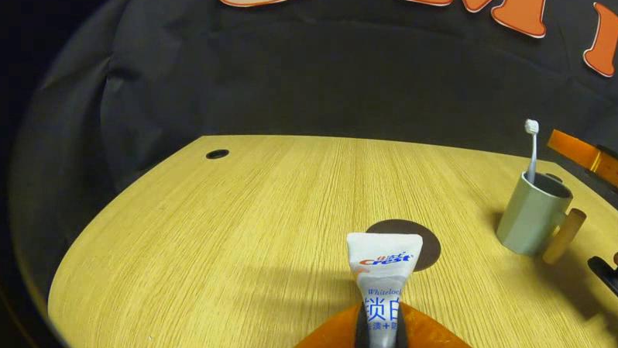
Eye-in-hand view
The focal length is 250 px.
Operator: Estimate the camera's range to the spot at (x=281, y=165). Answer in a sentence.
Robot: That's 18.0 inches.
Operator: Estimate the camera's range to the wooden desktop at (x=218, y=248). Answer in a sentence.
Robot: That's 10.3 inches.
Operator: Estimate the camera's range to the grey cup at (x=529, y=217). Answer in a sentence.
Robot: That's 7.4 inches.
Operator: Estimate the camera's range to the dark round coaster at (x=428, y=246). Answer in a sentence.
Robot: That's 9.4 inches.
Operator: Estimate the camera's range to the spot at (x=437, y=81). Answer in a sentence.
Robot: That's 19.7 inches.
Operator: Estimate the camera's range to the spot at (x=444, y=242). Answer in a sentence.
Robot: That's 9.5 inches.
Operator: Is the spot at (x=448, y=117) further away from the camera than the spot at (x=461, y=322)?
Robot: yes
Operator: Determine whether the spot at (x=228, y=262) or the spot at (x=221, y=319) is closer to the camera. Tell me briefly.
Robot: The spot at (x=221, y=319).
